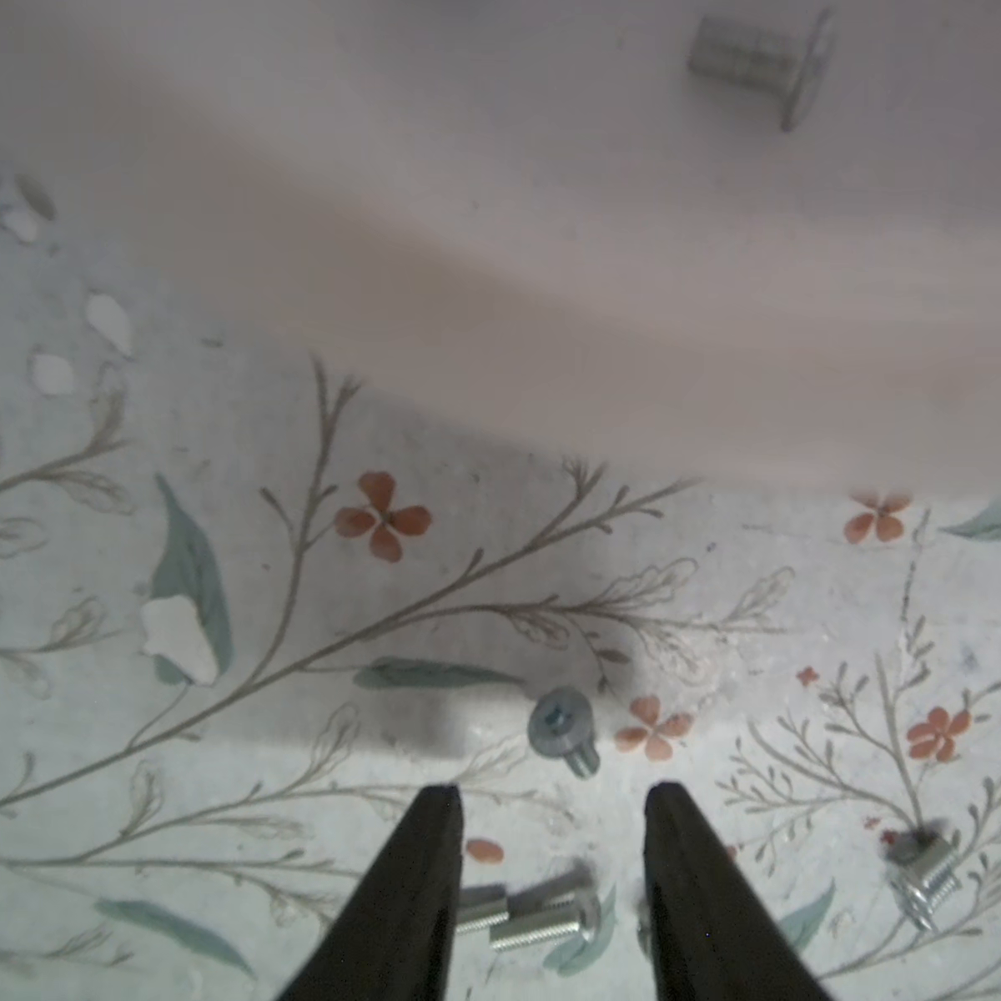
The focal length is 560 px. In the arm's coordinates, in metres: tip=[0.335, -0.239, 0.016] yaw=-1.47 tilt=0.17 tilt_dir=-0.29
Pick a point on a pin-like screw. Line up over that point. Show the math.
Pin-like screw: at (921, 860)
Spot straight below the gripper: (561, 771)
Offset right in the picture: about 0.075 m
Offset up in the picture: about -0.027 m
Picture right, in the arm's axes = (cos(yaw), sin(yaw)) = (cos(-1.47), sin(-1.47)) = (0.101, -0.995)
Picture up, in the arm's axes = (-sin(yaw), cos(yaw)) = (0.995, 0.101)
Move = offset right * picture right + offset up * picture up = 0.075 * (0.101, -0.995) + (-0.027) * (0.995, 0.101) = (-0.019, -0.077) m
New position = tip + move = (0.335, -0.239) + (-0.019, -0.077) = (0.316, -0.316) m
Distance to move = sqrt((-0.019)^2 + (-0.077)^2) = 0.079 m
Lined up already (within 0.02 m)? 0.079 >= 0.02, so no
